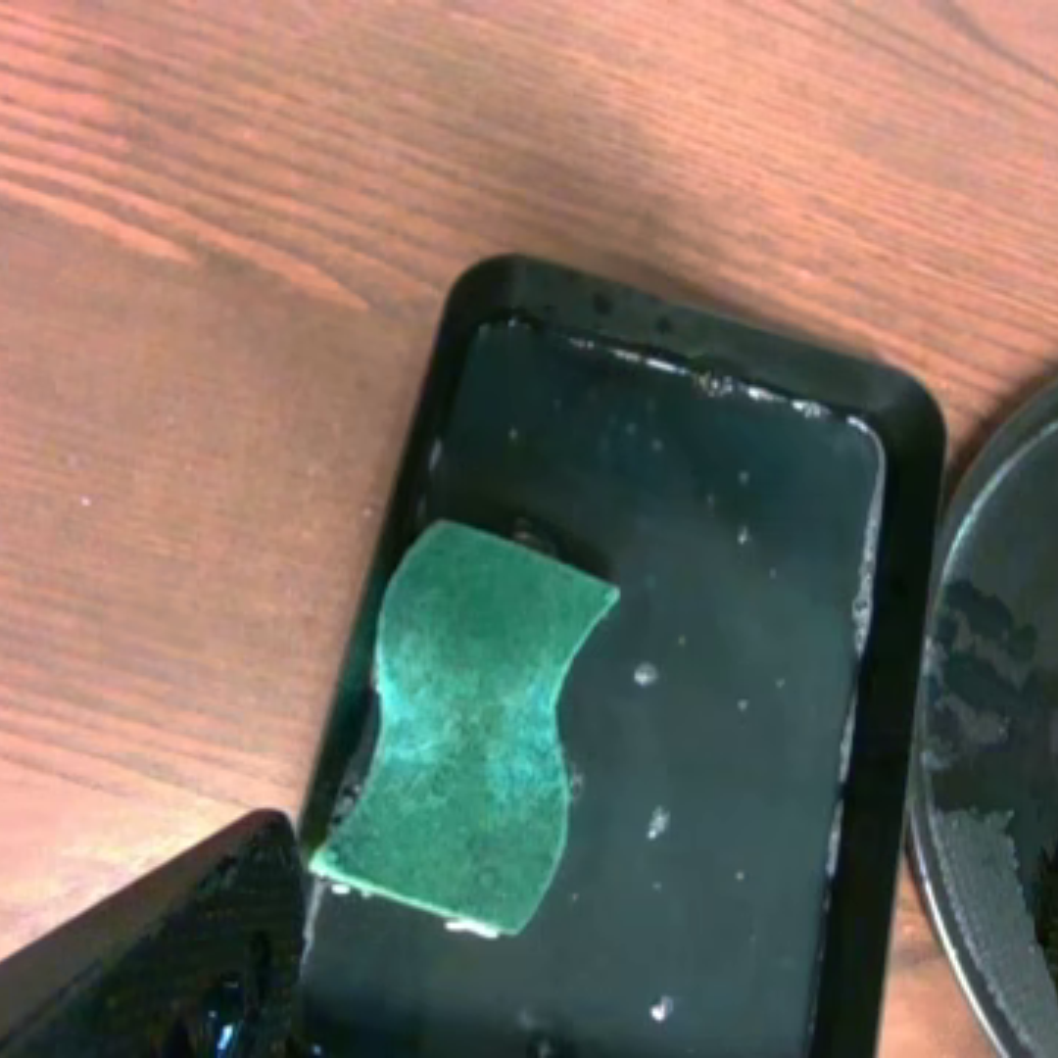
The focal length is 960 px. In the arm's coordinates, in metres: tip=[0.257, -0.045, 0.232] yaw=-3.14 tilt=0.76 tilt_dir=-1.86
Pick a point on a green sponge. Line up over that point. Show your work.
Green sponge: pixel (448, 839)
Spot straight below the gripper: (478, 813)
Error right in the image ≈ -0.009 m
Error up in the image ≈ -0.008 m
Image right, in the arm's axes = (cos(yaw), sin(yaw)) = (cos(-3.14), sin(-3.14)) = (-1.000, -0.002)
Image up, in the arm's axes = (-sin(yaw), cos(yaw)) = (0.002, -1.000)
Move = error right · image right + error up · image up = -0.009 · (-1.000, -0.002) + (-0.008) · (0.002, -1.000) = (0.009, 0.008) m
Target = tip + move = (0.257, -0.045) + (0.009, 0.008) = (0.266, -0.037) m
Distance to move = √(0.009² + 0.008²) = 0.012 m
Lined up before the move (within 0.02 m)? 0.012 < 0.02, so yes
